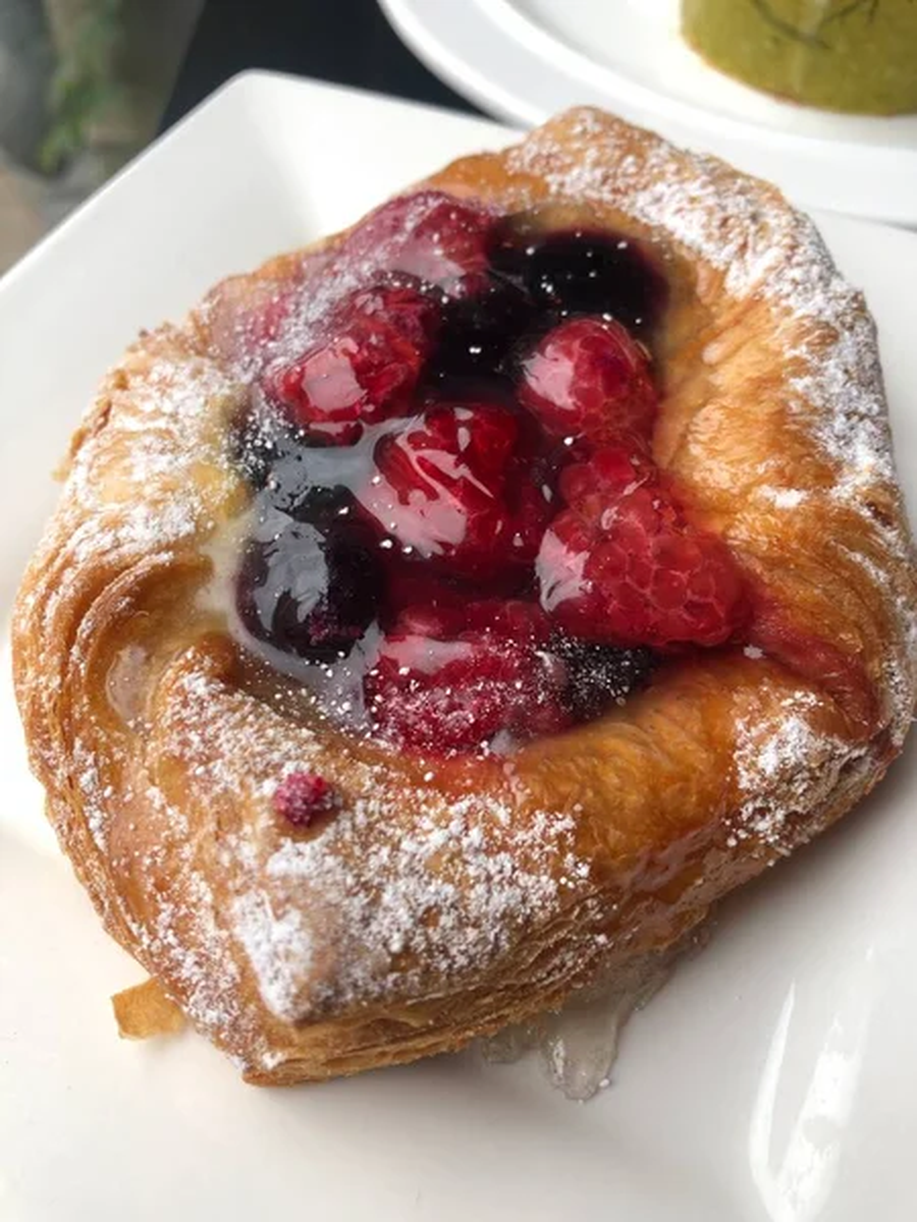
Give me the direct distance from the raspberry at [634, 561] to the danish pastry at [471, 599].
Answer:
Roughly 0.018m.
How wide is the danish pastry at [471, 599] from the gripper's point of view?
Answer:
Looks like 0.109m.
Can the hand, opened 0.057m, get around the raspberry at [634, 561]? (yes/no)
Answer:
yes
